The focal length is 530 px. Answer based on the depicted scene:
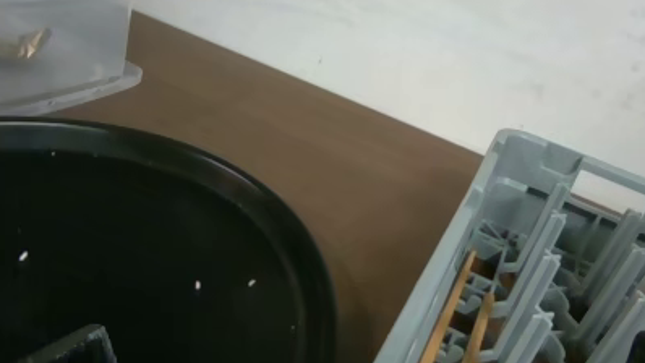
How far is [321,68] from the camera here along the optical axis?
0.686 meters

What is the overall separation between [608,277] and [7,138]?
1.545 feet

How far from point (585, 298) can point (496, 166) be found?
12.6cm

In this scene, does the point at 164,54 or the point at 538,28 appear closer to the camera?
the point at 538,28

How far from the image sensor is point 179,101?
571mm

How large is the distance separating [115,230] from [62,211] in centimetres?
4.1

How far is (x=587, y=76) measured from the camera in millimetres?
537

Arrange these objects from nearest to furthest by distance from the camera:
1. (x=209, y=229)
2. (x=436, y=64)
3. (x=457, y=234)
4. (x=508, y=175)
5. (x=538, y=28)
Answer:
1. (x=457, y=234)
2. (x=209, y=229)
3. (x=508, y=175)
4. (x=538, y=28)
5. (x=436, y=64)

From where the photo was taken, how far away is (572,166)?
416mm

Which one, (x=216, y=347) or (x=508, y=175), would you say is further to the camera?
(x=508, y=175)

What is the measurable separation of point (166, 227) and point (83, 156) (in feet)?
0.356

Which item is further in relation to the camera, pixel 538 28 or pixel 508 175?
pixel 538 28

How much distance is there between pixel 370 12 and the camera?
627mm

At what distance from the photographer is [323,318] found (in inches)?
12.97

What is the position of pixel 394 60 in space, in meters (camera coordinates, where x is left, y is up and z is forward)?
(-0.089, 0.148, 0.634)

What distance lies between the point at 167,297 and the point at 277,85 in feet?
1.278

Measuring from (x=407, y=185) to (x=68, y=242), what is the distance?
0.989 ft

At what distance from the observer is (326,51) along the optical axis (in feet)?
2.210

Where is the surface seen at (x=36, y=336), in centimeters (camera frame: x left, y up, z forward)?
(14.9, -8.1, 29.0)

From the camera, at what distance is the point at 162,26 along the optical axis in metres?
0.764

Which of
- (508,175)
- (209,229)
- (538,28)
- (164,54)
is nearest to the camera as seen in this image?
(209,229)

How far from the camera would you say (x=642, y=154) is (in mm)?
538

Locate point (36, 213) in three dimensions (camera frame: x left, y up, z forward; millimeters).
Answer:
(192, -21, 370)
